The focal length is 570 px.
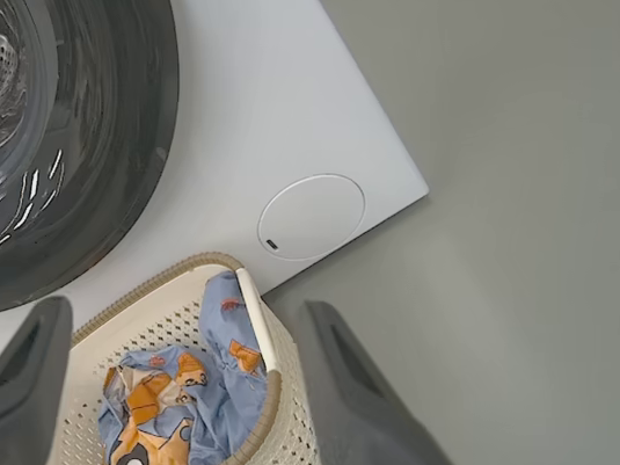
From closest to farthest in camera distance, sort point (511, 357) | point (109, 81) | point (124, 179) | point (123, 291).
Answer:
point (109, 81)
point (124, 179)
point (511, 357)
point (123, 291)

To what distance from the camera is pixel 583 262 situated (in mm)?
502

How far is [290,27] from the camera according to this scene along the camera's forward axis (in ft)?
1.42

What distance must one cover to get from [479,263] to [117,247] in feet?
1.06

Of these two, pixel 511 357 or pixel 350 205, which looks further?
pixel 350 205

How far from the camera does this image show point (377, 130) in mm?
523

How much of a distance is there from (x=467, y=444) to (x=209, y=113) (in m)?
0.32

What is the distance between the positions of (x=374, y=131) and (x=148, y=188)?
0.682 ft

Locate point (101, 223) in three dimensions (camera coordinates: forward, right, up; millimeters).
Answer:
(439, -167, 7)

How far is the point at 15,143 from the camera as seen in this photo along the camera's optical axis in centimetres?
43.5

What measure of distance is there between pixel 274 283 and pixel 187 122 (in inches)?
8.89

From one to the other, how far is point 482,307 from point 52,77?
39.2 cm

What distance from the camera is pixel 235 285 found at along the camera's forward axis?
18.19 inches

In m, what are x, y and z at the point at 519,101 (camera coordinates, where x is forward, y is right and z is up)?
(0.622, 0.201, 0.130)

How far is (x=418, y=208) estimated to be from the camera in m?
0.61

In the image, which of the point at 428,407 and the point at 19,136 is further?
the point at 428,407

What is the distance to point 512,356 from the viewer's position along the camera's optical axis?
1.589ft

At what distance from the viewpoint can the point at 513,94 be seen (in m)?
0.63

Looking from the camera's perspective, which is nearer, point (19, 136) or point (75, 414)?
point (19, 136)

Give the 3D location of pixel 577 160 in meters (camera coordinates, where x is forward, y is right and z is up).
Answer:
(0.554, 0.225, 0.062)

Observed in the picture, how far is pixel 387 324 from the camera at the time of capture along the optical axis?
554 millimetres

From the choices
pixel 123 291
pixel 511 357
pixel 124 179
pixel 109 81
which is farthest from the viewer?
pixel 123 291

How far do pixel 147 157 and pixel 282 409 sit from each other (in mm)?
207
